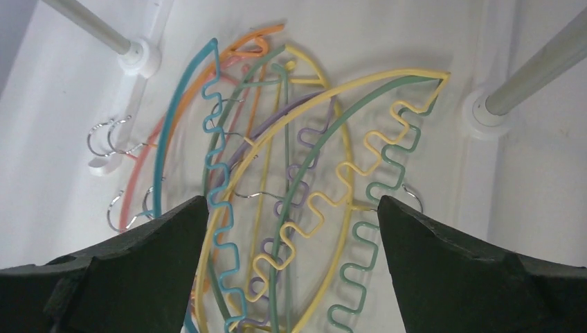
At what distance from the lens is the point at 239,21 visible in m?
0.441

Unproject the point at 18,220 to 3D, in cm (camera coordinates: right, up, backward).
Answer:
(-44.6, -8.6, -47.4)

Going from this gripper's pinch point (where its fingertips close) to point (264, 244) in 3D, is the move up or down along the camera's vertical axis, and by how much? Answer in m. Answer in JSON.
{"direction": "down", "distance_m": 0.080}

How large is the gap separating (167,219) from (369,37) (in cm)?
36.8

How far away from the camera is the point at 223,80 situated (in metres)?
0.429

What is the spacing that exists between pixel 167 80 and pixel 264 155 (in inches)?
7.92

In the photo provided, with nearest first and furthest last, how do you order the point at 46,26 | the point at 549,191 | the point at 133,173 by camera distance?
the point at 549,191
the point at 133,173
the point at 46,26

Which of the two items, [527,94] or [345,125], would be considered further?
[345,125]

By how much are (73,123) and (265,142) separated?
0.341 m

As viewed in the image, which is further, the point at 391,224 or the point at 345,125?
the point at 345,125

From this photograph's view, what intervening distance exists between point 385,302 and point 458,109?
0.783 feet

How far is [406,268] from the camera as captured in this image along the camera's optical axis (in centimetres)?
11.1

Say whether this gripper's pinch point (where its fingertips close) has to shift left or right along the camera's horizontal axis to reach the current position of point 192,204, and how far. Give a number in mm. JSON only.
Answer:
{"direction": "left", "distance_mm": 43}

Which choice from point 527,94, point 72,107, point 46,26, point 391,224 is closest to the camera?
point 391,224

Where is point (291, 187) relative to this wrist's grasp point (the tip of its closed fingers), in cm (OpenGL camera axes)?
(-0.4, -0.8, -21.1)

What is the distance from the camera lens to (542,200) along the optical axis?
0.315m

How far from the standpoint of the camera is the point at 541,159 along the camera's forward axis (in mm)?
322

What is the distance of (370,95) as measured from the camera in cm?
36.2

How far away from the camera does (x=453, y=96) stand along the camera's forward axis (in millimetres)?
354

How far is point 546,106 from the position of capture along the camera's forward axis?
32.9cm

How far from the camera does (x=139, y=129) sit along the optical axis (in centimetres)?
44.9

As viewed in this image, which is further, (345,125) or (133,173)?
(133,173)

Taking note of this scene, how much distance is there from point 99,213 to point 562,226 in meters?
0.586

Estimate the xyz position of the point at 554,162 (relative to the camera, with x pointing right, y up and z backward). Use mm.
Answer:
(279, 4, -319)

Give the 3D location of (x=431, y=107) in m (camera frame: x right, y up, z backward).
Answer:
(0.162, 0.070, -0.356)

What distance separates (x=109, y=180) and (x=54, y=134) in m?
0.144

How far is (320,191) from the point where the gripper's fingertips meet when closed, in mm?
225
